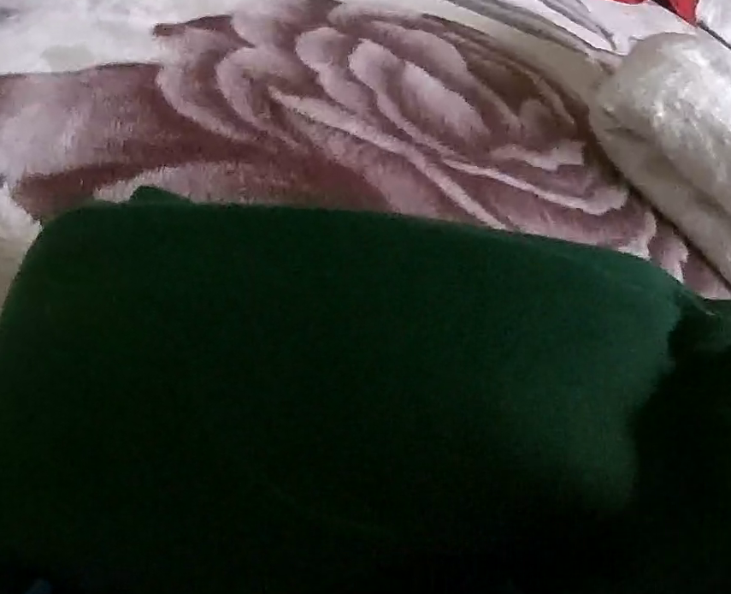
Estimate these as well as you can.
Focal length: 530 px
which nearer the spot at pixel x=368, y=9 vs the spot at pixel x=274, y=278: the spot at pixel x=274, y=278
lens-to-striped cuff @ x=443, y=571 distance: not in view
